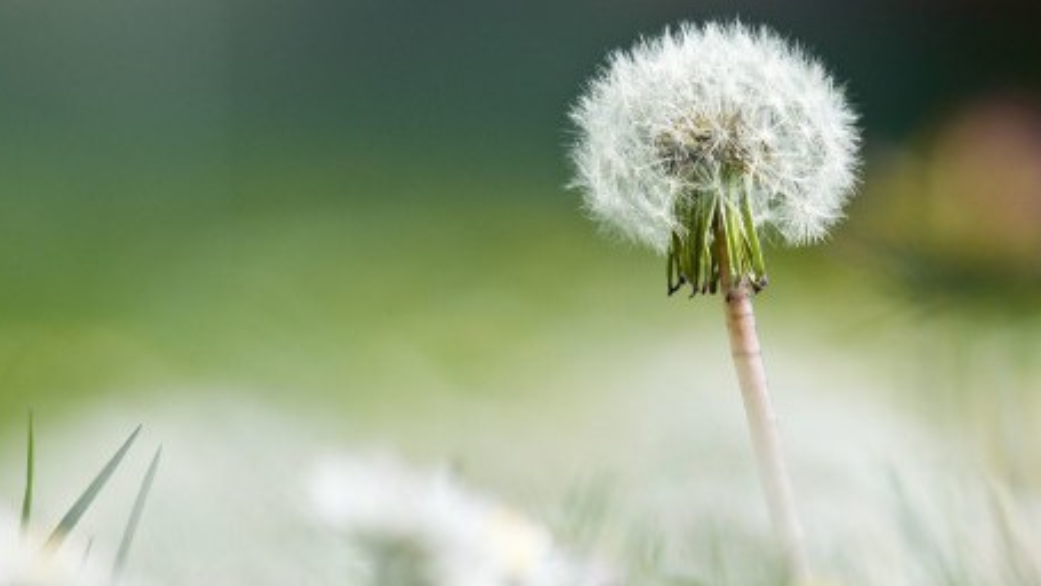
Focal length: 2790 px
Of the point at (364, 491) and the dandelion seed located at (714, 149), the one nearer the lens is the point at (364, 491).
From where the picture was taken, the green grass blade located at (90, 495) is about thirty-eight centimetres away.
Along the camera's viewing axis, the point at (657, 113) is forty-three centimetres out.
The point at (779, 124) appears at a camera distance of forty-four centimetres.
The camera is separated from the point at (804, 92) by forty-six centimetres.
